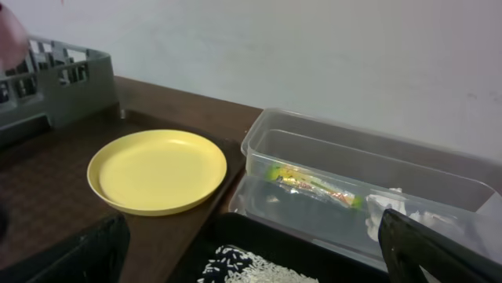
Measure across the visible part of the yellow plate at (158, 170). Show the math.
Real size ≈ 18.2 cm
Opposite edges: (87, 172), (225, 172)
Size in pixels = 225 - 87 = 138 px
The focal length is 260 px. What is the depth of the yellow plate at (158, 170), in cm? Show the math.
Depth = focal length * real size / size in pixels = 260 * 18.2 / 138 = 34.3 cm
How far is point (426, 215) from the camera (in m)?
0.311
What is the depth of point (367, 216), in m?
0.326
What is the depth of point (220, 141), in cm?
46.6
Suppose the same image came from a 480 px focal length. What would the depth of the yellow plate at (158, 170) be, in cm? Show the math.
Depth = focal length * real size / size in pixels = 480 * 18.2 / 138 = 63.3 cm
